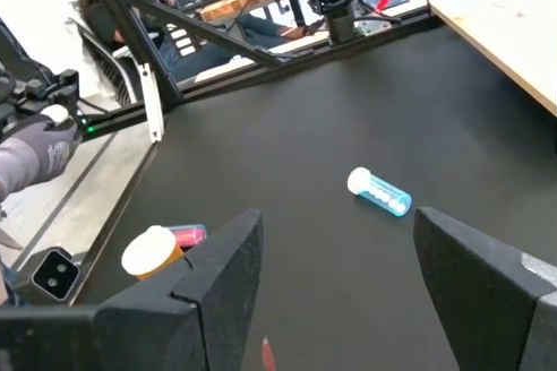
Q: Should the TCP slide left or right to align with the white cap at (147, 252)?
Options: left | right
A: left
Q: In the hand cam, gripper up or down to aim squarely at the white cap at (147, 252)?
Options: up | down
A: down
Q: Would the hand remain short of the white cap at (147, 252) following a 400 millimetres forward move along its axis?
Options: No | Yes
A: No
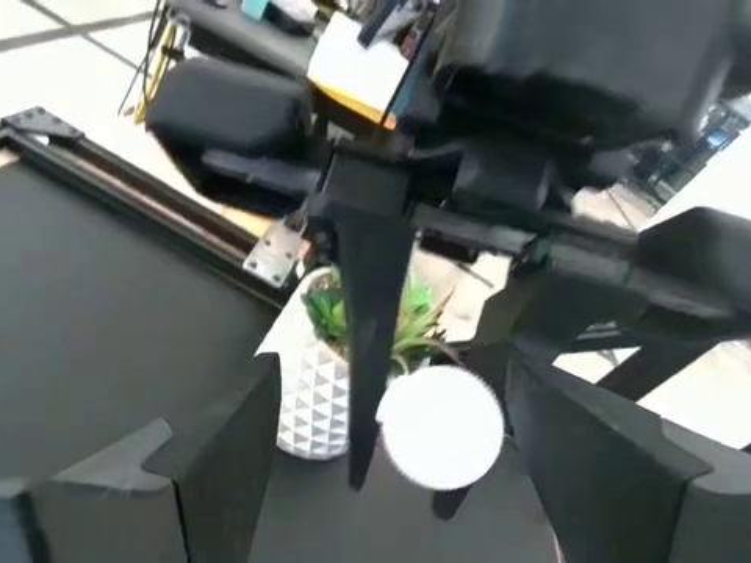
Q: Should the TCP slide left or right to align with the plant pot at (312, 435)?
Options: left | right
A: left
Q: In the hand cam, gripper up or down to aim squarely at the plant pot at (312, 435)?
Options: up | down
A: down
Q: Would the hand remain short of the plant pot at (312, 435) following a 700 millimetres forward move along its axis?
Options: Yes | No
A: No
